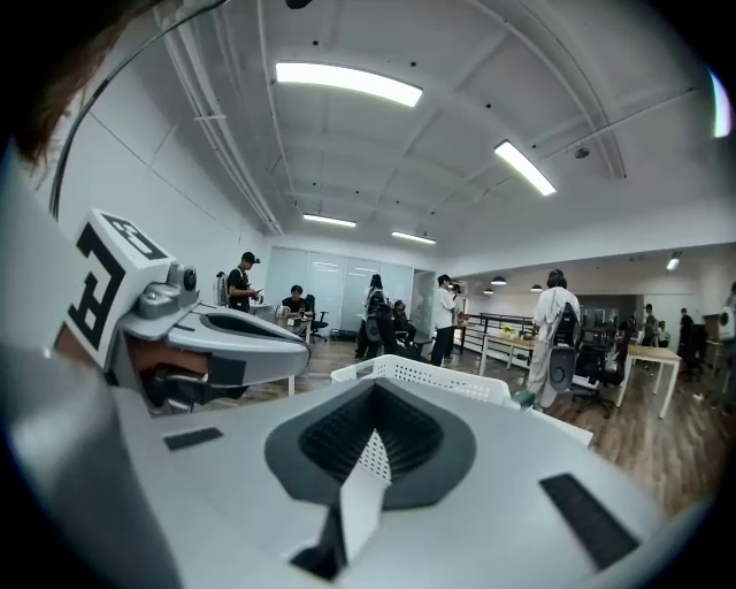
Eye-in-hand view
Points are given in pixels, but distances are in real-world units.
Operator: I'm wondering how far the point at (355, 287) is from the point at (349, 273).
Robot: 48.0 cm
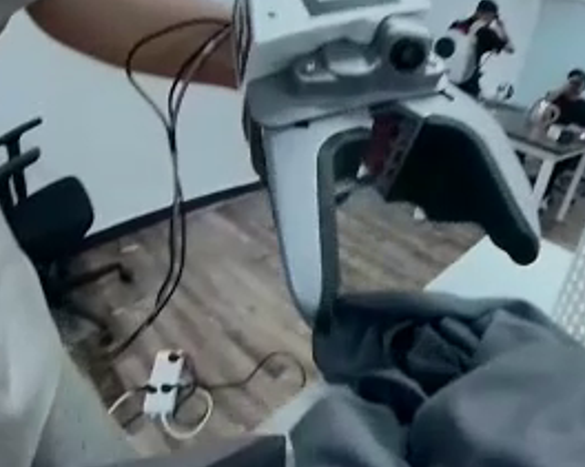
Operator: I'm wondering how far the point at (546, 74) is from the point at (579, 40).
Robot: 68.5 cm
